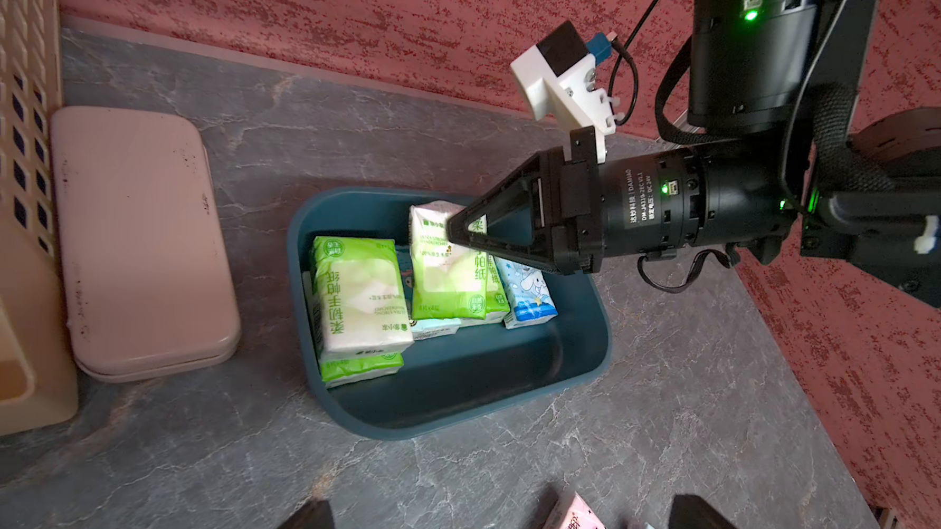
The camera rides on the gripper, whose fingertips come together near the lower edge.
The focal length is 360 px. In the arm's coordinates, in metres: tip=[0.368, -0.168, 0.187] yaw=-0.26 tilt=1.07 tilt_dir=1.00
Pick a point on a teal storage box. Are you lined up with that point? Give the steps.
Teal storage box: at (480, 370)
Where the gripper would land if it went straight down: (371, 525)
Offset right in the image ~ 0.072 m
Offset up in the image ~ 0.110 m
Image right, in the arm's axes = (cos(yaw), sin(yaw)) = (cos(-0.26), sin(-0.26)) = (0.966, -0.257)
Image up, in the arm's axes = (-sin(yaw), cos(yaw)) = (0.257, 0.966)
Move = offset right * image right + offset up * image up = 0.072 * (0.966, -0.257) + 0.110 * (0.257, 0.966) = (0.098, 0.088) m
Target = tip + move = (0.368, -0.168) + (0.098, 0.088) = (0.466, -0.080) m
Distance to move = sqrt(0.098**2 + 0.088**2) = 0.132 m
Lined up (within 0.02 m)? 0.132 >= 0.02, so no
